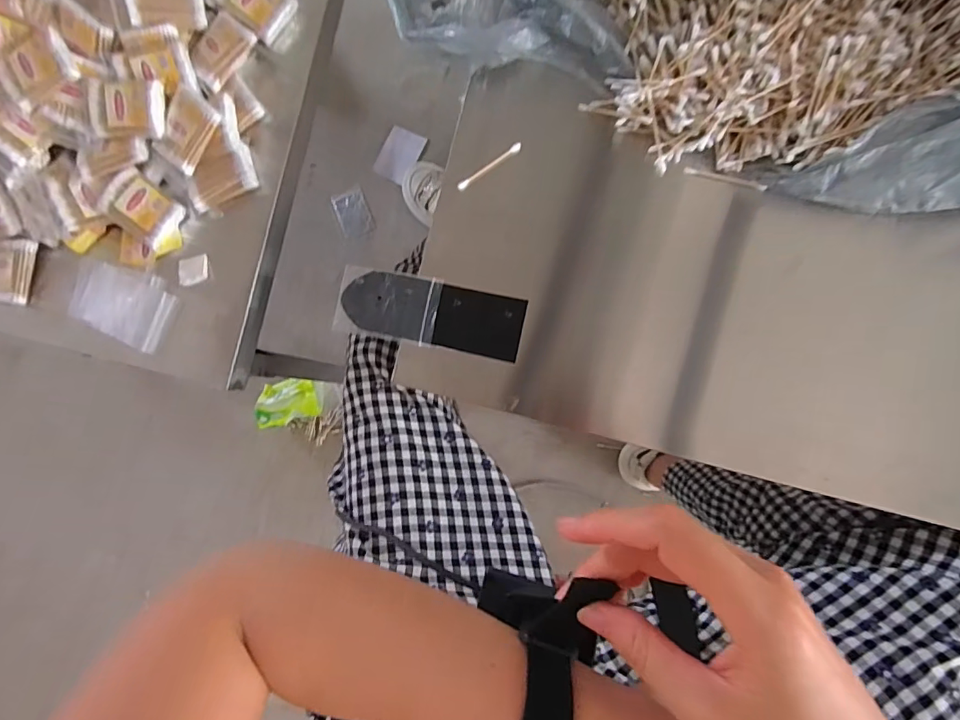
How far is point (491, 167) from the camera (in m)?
0.47
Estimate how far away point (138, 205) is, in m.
0.50
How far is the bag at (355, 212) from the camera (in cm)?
100.0
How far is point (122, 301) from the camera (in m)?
0.52
